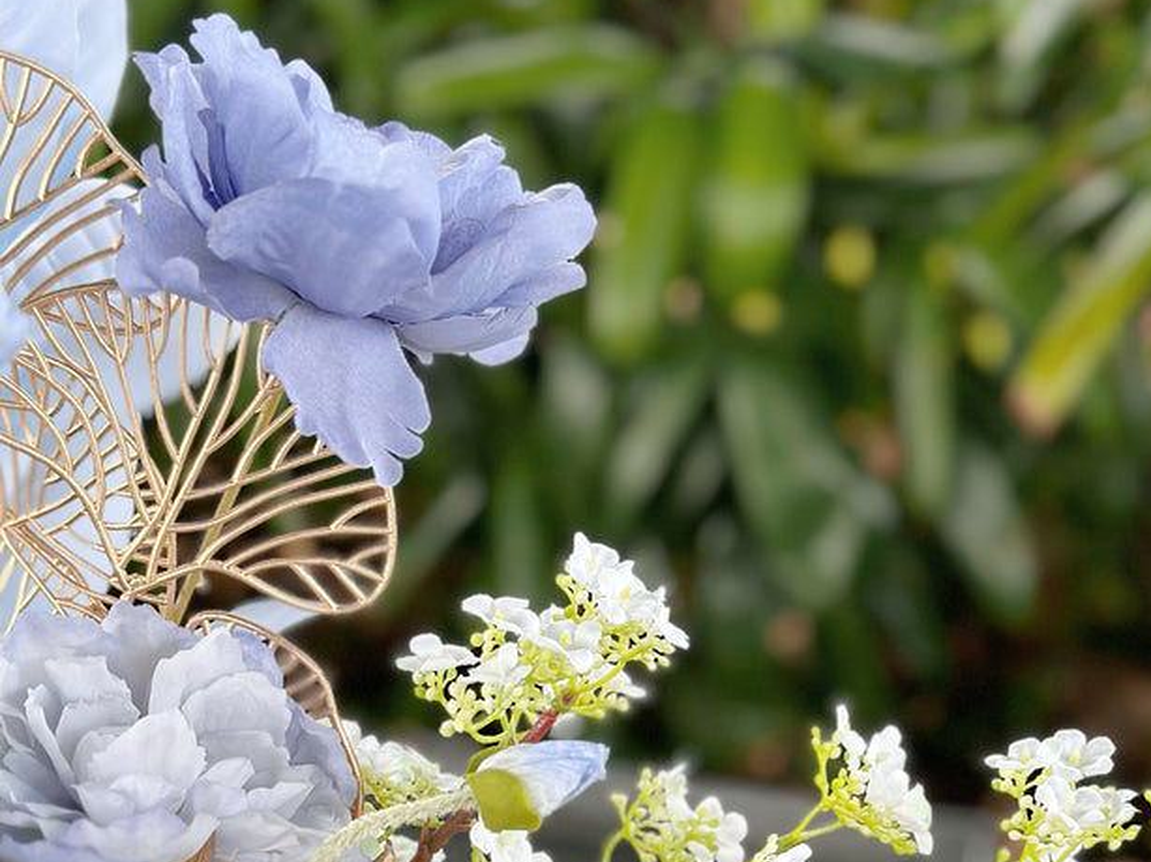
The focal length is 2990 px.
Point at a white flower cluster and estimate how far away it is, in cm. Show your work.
Location: (548, 651)
Edges: (420, 696), (668, 606)
Apparent size = sqrt((668 - 420)^2 + (696 - 606)^2) = 264 px
Actual size: about 7.3 cm
Distance from the camera = focal length * actual size / apparent size = 2990 * 7.3 / 264 = 82.7 cm
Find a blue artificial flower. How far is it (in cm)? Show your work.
Location: (338, 238)
Edges: (139, 66), (522, 347)
Apparent size = sqrt((522 - 139)^2 + (347 - 66)^2) = 475 px
Actual size: about 11.9 cm
Distance from the camera = focal length * actual size / apparent size = 2990 * 11.9 / 475 = 74.9 cm
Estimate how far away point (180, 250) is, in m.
0.747
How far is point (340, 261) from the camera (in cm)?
73.7
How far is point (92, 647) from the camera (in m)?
0.785
